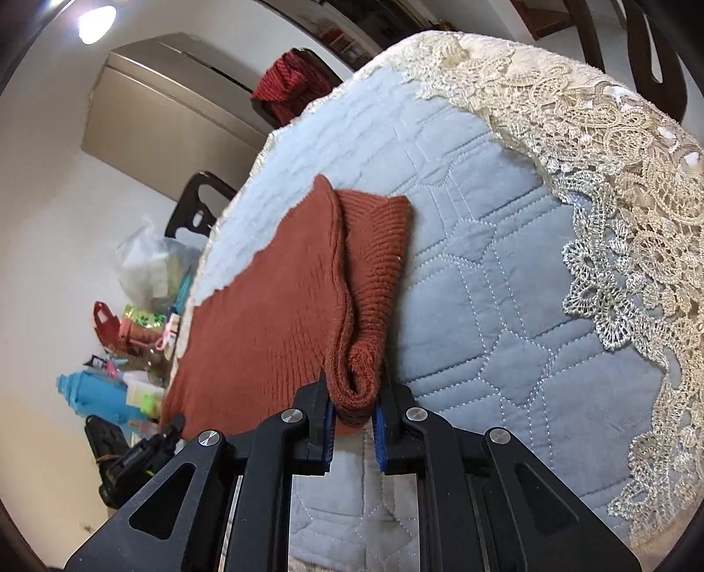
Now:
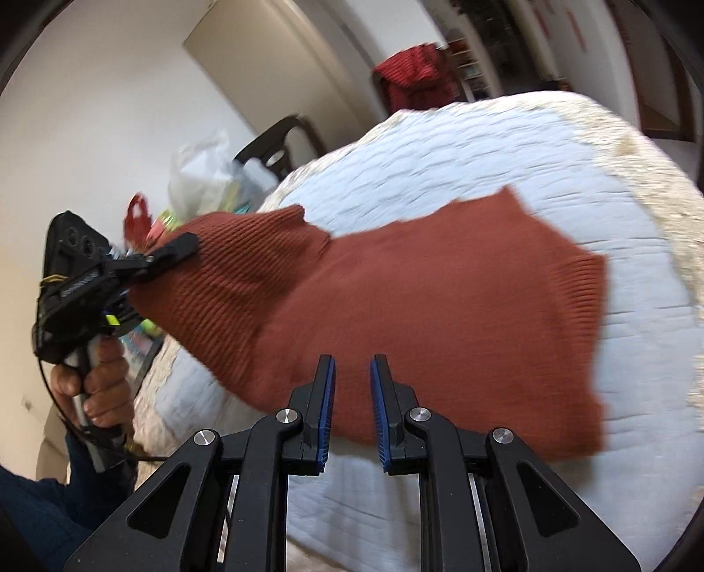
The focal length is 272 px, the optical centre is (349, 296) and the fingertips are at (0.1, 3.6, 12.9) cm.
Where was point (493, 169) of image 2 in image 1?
[332, 156]
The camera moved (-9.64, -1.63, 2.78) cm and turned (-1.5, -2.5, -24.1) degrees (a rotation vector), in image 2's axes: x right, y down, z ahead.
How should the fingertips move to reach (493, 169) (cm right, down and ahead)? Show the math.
Same point in image 1: (332, 156)
Lens distortion: too large to triangulate
Estimated depth ≈ 23.7 cm
Right of the camera ≈ 15.4 cm
Down from the camera ≈ -13.5 cm
Offset = (right, down, depth) − fingertips = (15.4, -13.5, 23.7) − (0.1, 3.6, 12.9) = (15.3, -17.1, 10.8) cm
Would the fingertips close on that exact spot? no
